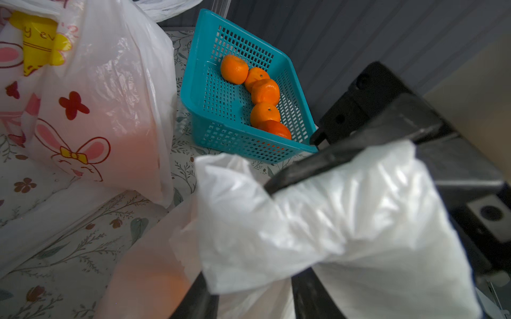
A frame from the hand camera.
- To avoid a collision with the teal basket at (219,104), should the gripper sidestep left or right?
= right
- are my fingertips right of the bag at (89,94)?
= Yes
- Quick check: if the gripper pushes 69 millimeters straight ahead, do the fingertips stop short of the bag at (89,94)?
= Yes
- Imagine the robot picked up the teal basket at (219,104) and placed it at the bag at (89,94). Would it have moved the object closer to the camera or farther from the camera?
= closer
